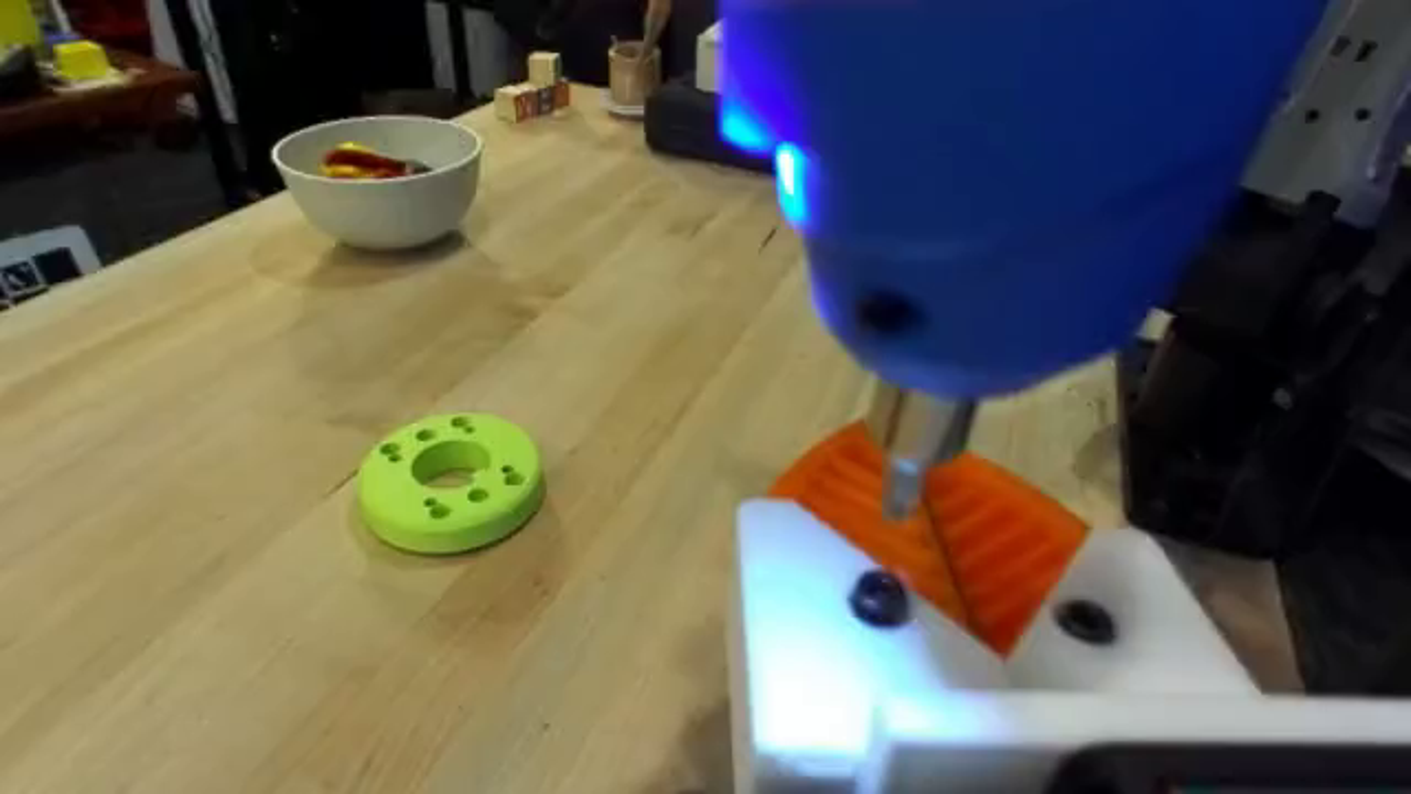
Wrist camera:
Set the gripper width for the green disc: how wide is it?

3.3 in

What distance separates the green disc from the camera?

16.4 in

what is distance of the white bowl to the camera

22.7 in

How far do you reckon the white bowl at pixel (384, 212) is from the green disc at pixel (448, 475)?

10.0 in

